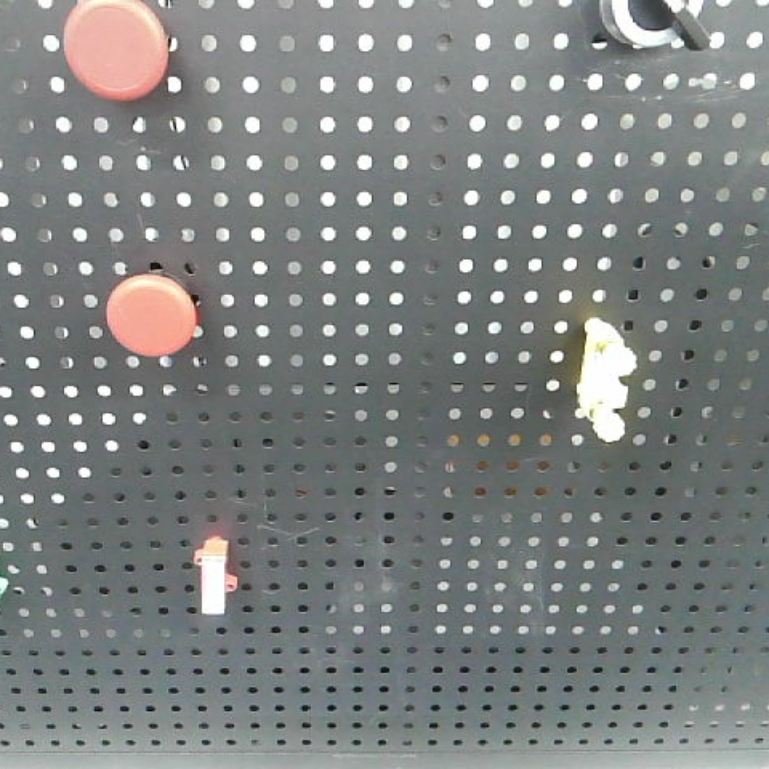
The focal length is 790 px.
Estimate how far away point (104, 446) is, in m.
0.400
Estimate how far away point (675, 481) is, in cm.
41.6
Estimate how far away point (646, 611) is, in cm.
45.2
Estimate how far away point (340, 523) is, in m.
0.427
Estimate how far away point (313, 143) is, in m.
0.338
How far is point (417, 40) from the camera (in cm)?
32.1
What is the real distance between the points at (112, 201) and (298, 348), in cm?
10.7
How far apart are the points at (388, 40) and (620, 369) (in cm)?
17.0
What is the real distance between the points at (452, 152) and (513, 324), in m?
0.086
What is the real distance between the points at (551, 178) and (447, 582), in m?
0.225
